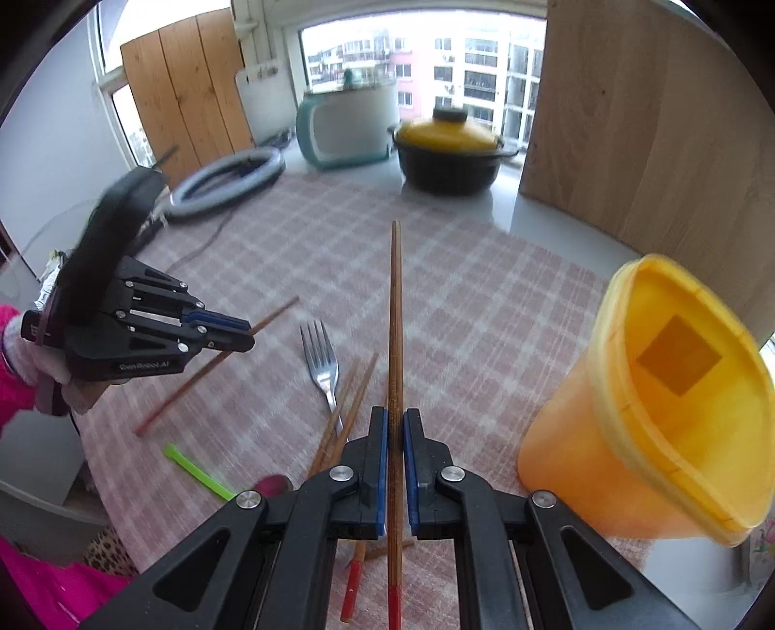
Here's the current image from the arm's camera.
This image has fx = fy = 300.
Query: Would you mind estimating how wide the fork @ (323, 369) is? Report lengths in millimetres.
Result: 25 millimetres
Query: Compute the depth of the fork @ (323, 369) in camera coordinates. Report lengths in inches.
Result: 9.4 inches
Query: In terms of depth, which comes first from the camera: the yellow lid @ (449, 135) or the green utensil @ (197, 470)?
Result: the green utensil
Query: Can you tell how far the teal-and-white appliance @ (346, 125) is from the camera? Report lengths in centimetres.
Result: 39.0 centimetres
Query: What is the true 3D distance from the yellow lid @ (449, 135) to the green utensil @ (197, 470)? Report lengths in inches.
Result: 17.9 inches
